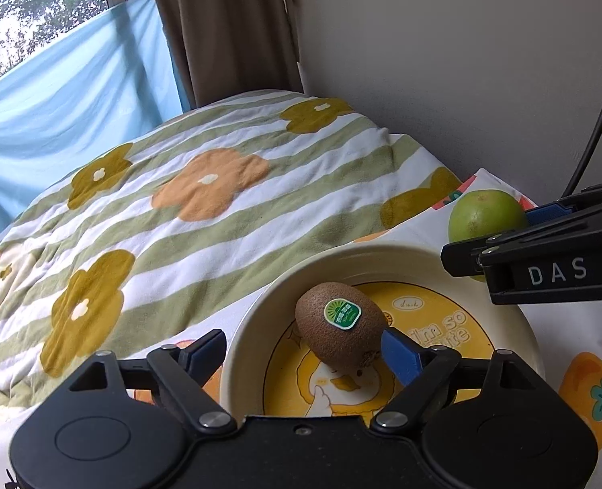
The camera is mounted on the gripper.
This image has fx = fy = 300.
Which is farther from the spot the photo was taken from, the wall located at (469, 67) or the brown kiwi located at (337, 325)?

The wall is farther.

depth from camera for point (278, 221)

56.5 centimetres.

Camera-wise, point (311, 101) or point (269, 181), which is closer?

Looks like point (269, 181).

